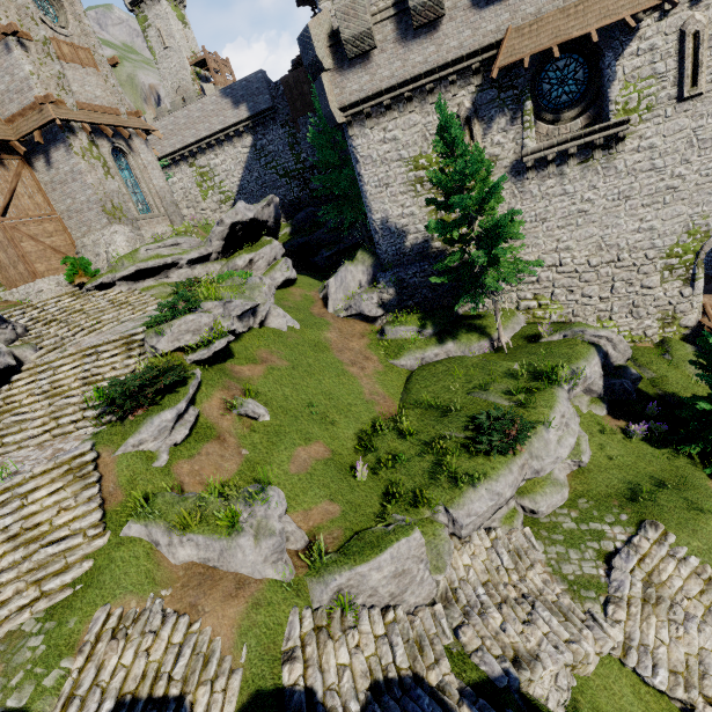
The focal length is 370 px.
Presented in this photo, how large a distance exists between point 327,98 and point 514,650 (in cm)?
2155

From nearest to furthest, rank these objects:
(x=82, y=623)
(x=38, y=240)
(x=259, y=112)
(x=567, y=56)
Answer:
1. (x=82, y=623)
2. (x=567, y=56)
3. (x=38, y=240)
4. (x=259, y=112)

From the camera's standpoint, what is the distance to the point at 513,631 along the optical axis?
9014 millimetres

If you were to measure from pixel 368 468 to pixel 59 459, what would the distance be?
29.4 ft

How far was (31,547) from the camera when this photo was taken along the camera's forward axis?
27.1 ft

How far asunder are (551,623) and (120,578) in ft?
33.6

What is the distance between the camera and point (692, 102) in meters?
15.3

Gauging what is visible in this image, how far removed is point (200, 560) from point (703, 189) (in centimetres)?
2377

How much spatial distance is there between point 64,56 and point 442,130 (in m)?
19.9

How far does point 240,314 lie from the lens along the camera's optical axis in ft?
52.3

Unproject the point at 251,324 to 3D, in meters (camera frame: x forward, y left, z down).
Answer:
(17.04, 4.81, -1.45)

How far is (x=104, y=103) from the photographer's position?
819 inches

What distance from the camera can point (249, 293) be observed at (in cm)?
1812

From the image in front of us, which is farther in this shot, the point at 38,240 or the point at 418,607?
the point at 38,240

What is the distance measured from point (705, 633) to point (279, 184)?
3621cm

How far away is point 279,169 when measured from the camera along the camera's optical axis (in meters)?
32.5

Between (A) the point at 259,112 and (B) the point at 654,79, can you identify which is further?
(A) the point at 259,112

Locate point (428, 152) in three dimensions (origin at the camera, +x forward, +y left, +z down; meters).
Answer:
(18.07, -3.55, -9.94)

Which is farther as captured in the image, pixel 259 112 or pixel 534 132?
pixel 259 112

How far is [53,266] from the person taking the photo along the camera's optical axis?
1957 cm

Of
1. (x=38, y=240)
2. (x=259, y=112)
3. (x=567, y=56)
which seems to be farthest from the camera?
(x=259, y=112)

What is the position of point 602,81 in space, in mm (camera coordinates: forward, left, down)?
(15768, -10443, -11637)

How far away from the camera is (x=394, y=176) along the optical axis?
61.9 ft
